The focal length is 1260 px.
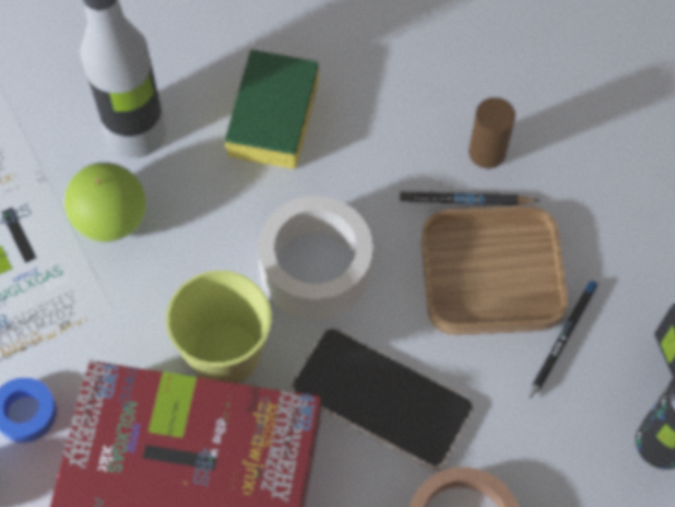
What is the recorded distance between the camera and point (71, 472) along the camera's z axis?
1053 millimetres

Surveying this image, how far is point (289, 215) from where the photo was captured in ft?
3.864

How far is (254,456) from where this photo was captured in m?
1.060

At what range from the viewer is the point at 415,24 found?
1.333m

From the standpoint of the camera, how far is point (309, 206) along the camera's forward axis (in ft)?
3.878

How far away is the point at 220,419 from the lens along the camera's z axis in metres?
1.074

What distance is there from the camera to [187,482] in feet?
3.443
